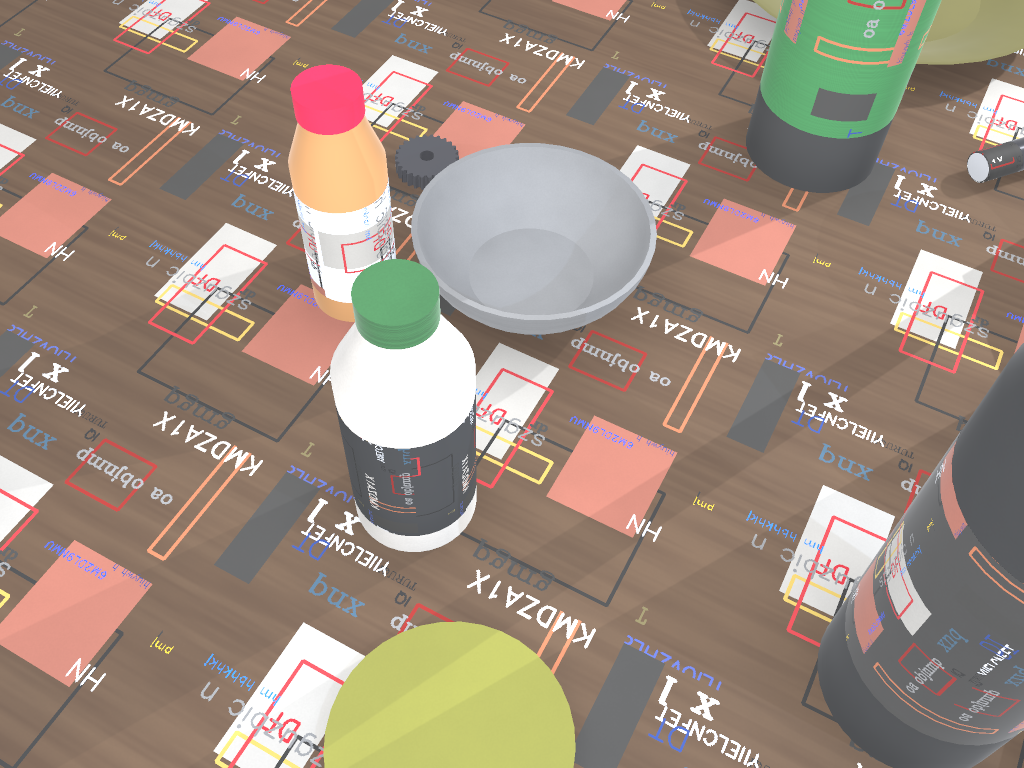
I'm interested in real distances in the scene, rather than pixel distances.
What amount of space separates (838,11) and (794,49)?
0.035 m

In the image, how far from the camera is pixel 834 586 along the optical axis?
445 mm

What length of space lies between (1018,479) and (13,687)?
0.372 m

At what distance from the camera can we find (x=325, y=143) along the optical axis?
1.444 ft

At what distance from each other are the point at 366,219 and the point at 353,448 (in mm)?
125

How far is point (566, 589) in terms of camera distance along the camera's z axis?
0.442m

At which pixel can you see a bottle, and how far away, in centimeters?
(338, 185), 45.1 centimeters

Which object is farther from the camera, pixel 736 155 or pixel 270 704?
pixel 736 155

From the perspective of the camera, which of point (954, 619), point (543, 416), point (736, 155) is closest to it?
point (954, 619)

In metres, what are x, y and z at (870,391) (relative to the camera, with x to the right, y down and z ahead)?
(0.176, 0.004, 0.507)

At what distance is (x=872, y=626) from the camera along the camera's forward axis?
0.364 m

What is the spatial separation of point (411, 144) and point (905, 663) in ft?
1.263

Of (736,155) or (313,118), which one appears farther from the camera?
(736,155)

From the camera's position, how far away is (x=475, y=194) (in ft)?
1.810

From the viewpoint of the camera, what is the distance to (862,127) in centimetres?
55.2

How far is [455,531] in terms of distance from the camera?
0.450 meters

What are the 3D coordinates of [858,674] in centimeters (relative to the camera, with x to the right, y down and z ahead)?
(12.8, 10.7, 38.2)

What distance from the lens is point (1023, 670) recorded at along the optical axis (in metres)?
0.312
